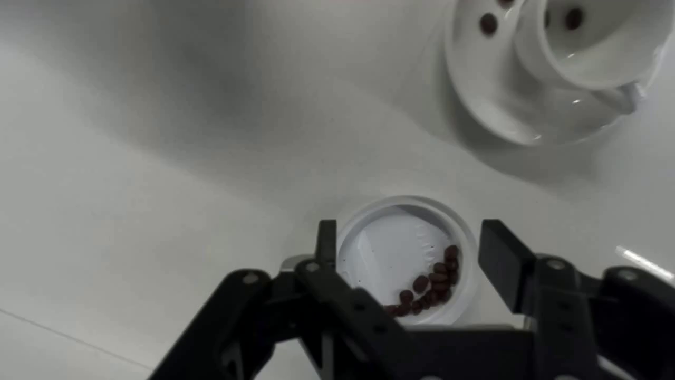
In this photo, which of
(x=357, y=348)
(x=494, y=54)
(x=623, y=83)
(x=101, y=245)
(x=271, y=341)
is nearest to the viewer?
(x=357, y=348)

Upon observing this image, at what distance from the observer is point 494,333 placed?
0.095m

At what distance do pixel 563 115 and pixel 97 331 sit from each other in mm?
312

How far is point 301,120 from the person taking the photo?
0.750ft

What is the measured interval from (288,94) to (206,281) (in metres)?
0.127

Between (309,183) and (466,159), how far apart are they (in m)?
0.097

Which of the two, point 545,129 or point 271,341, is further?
point 545,129

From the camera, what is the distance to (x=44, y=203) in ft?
0.755

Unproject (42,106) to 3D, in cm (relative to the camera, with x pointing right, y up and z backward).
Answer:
(-16.8, 4.8, -21.9)

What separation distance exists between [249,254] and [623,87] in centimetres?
21.7

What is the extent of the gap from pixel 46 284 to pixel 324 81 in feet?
0.695

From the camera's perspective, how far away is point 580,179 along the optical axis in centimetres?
24.0

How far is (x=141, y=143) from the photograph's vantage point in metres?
0.226

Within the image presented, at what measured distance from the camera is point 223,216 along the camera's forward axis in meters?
0.236

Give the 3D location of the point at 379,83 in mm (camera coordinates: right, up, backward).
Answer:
(23, 64, -226)

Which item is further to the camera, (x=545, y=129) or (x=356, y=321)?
(x=545, y=129)

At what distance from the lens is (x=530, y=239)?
0.245m

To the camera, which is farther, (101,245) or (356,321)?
(101,245)

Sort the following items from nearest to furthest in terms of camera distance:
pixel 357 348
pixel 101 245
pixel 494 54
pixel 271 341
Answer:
pixel 357 348
pixel 271 341
pixel 494 54
pixel 101 245

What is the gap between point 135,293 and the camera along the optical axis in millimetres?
243

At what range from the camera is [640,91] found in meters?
0.184

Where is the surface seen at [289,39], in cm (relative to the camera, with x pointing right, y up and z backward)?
(-2.8, 8.7, -22.0)

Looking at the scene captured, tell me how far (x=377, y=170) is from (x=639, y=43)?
0.141m
